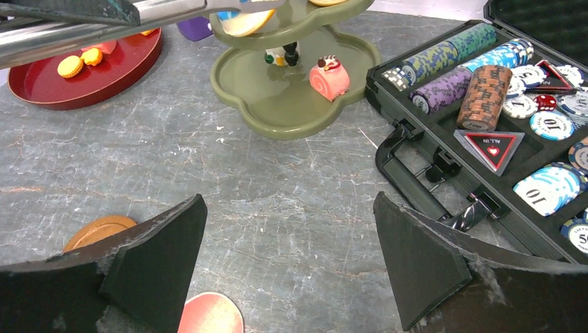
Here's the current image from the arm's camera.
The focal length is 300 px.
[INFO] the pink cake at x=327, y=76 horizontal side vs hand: Right.
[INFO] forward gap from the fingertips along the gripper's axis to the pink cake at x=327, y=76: 0.287 m.
